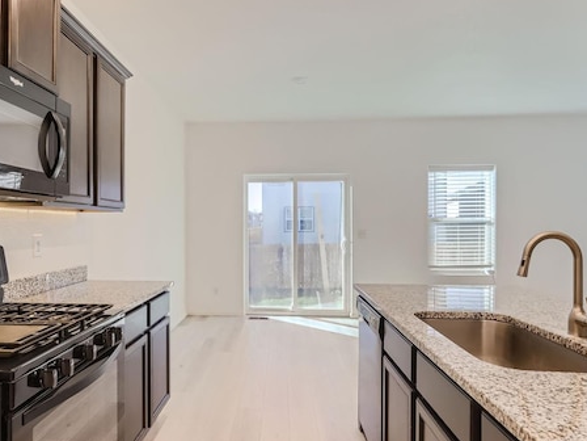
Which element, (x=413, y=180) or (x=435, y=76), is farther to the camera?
(x=413, y=180)

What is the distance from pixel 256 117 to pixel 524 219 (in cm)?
390

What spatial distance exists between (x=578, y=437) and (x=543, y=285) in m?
6.01

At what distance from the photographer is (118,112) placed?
260 cm

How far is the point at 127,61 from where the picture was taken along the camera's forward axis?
3.53 m

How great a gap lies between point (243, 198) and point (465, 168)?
3099 millimetres

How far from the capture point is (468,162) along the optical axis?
598 cm

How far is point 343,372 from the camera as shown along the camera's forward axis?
3768 millimetres

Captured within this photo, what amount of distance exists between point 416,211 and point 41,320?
524 centimetres

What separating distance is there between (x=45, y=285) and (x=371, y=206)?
450 cm

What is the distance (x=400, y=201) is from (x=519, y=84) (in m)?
1.95

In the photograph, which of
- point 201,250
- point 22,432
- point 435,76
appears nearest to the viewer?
point 22,432

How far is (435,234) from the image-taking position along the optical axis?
601 cm

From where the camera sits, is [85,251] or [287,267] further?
[287,267]

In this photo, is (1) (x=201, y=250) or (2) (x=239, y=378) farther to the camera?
(1) (x=201, y=250)

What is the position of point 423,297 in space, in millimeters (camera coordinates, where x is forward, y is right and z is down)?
(2331, 693, 416)

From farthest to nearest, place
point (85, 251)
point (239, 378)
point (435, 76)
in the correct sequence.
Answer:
point (435, 76) → point (239, 378) → point (85, 251)

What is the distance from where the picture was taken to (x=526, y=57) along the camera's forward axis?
3.87 meters

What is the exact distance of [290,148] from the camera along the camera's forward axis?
5.91 m

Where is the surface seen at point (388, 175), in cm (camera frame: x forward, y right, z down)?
(594, 129, -63)

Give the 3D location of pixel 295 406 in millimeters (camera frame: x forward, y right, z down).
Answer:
(3007, 4, 1346)

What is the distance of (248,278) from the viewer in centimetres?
594

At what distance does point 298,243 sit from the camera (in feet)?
19.7
